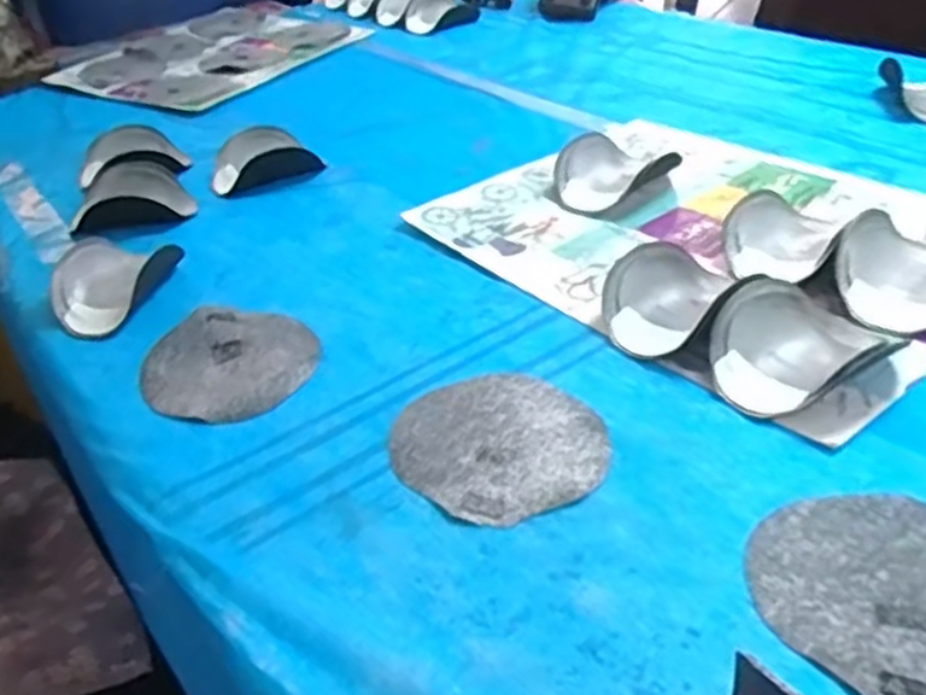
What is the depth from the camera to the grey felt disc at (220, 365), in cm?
74.4
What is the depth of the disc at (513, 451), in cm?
62.4
